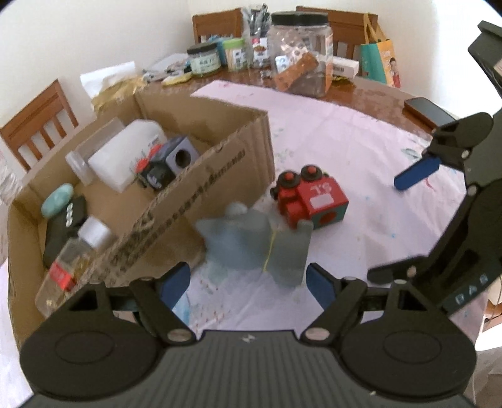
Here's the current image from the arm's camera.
Someone sharing the camera's viewpoint is told to glance toward the phone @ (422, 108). With 12 o'clock straight ahead, should they glance nearer 9 o'clock or 3 o'clock?

3 o'clock

Which side edge of the image does the red toy train fail to be nearer to than the phone, left or right?

right

Suppose the image is a map with north at the bottom. Is the red toy train north of the phone?

yes

